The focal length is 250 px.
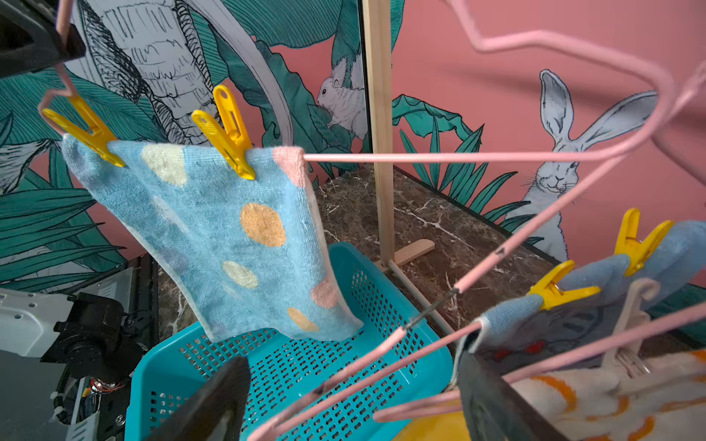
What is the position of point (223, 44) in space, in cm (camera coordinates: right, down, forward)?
(-27.1, -36.4, 52.9)

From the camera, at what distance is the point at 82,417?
388 millimetres

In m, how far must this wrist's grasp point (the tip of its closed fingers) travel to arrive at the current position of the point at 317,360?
0.347

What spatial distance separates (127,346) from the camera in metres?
0.414

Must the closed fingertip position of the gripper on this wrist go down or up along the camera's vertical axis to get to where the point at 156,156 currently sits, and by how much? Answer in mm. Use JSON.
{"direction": "up", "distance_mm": 103}

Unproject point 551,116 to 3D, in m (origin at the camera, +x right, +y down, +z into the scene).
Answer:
(0.337, -0.172, 0.413)

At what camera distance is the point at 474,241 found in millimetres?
531

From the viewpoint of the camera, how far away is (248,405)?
0.372 m

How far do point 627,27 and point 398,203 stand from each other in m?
0.451

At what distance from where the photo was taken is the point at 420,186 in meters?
0.703

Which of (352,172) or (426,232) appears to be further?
(352,172)

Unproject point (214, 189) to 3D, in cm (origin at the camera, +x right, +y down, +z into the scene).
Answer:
(-11.0, -2.8, 20.2)

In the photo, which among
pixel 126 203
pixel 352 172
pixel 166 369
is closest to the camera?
pixel 126 203

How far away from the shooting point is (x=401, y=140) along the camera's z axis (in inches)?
29.79

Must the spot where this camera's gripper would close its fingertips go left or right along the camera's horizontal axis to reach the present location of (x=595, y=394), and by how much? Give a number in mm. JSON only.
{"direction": "right", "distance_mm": 146}

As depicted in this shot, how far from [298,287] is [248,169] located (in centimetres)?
11.9

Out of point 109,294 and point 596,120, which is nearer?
point 596,120

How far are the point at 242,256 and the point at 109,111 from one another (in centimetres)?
50.3

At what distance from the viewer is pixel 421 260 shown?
1.703ft

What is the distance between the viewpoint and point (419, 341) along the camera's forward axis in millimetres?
319

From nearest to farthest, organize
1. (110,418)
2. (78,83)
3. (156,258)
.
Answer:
(156,258) < (110,418) < (78,83)

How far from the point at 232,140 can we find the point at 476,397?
175mm

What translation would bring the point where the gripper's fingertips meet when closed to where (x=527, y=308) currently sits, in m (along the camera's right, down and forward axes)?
(0.128, 0.004, 0.083)

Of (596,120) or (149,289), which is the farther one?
(149,289)

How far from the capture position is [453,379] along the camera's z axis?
267mm

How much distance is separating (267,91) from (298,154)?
21.85 inches

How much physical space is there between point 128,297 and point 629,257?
2.701 feet
